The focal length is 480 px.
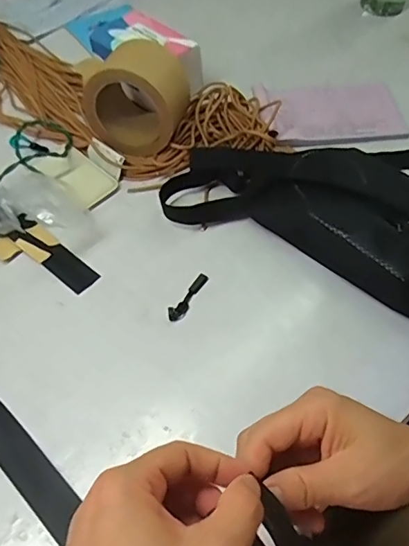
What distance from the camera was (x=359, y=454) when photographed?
25.5 centimetres

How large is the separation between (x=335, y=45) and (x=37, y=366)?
0.620m

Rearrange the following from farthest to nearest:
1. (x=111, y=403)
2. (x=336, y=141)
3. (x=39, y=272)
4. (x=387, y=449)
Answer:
1. (x=336, y=141)
2. (x=39, y=272)
3. (x=111, y=403)
4. (x=387, y=449)

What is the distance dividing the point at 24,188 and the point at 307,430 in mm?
414

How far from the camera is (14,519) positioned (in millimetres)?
383

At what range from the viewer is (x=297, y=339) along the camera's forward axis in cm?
46.4

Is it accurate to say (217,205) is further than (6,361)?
Yes

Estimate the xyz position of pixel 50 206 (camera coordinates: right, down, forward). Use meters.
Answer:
(-0.161, -0.068, 0.537)

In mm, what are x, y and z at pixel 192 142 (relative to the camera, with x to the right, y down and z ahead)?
(-11, -154, 589)

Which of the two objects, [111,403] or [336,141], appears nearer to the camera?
[111,403]

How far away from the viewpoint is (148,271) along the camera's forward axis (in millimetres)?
512

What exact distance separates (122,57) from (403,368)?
0.449m

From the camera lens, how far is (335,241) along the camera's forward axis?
471 millimetres

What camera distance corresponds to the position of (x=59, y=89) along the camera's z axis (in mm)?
680

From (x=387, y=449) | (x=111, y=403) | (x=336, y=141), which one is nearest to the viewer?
(x=387, y=449)

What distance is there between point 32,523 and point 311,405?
25.5 cm

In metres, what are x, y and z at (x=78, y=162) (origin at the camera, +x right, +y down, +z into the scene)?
(-0.147, -0.129, 0.600)

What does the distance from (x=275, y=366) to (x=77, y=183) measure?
1.046ft

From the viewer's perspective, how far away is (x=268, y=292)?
488 millimetres

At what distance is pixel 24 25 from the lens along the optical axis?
0.778 metres

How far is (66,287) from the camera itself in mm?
507

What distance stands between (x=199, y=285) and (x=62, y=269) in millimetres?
146

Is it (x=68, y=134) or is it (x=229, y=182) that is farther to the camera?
(x=68, y=134)
